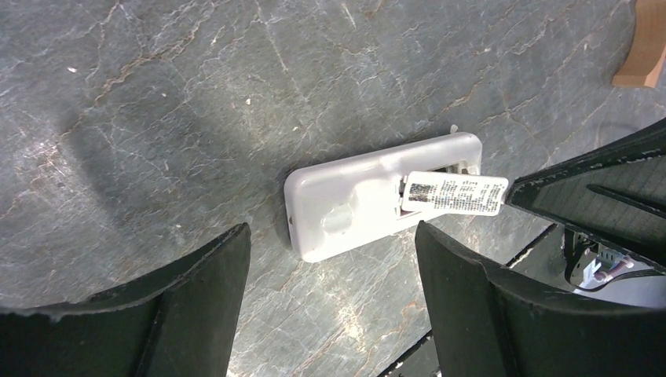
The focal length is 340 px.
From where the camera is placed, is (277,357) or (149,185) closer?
(149,185)

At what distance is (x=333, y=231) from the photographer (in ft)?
0.558

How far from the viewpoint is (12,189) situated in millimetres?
118

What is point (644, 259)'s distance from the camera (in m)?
0.152

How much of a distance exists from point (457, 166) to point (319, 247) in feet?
0.324

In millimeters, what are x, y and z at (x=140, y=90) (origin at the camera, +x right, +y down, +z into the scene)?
(-76, -38, 129)

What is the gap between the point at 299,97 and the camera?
6.42 inches

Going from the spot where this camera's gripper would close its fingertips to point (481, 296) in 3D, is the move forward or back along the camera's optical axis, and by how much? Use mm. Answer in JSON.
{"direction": "back", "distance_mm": 65}

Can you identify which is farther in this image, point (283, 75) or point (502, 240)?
point (502, 240)

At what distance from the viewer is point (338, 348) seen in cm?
22.3

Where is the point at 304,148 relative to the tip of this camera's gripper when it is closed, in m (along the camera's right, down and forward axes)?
(-0.015, -0.040, 0.023)

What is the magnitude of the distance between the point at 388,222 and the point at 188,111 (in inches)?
4.41

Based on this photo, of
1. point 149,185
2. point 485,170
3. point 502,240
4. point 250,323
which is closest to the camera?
point 149,185

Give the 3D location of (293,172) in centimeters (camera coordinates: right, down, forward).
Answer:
(-2.2, -0.8, 16.7)

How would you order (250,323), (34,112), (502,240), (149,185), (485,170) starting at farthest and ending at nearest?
(502,240)
(485,170)
(250,323)
(149,185)
(34,112)

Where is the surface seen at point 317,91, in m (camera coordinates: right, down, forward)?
(-0.010, -0.048, 0.167)

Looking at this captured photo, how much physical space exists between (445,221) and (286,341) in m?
0.135

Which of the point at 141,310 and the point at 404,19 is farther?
the point at 404,19

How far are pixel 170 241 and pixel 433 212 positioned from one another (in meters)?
0.140

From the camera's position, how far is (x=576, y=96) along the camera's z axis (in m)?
0.289

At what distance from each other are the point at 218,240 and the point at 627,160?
0.578ft

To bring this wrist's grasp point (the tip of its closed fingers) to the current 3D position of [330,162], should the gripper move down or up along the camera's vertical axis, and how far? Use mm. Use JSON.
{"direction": "up", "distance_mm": 33}

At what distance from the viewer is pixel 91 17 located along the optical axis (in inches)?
4.59

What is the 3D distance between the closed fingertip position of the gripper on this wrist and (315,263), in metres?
0.053

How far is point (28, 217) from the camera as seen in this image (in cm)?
12.3

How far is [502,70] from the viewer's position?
0.232 meters

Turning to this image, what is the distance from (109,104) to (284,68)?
0.237ft
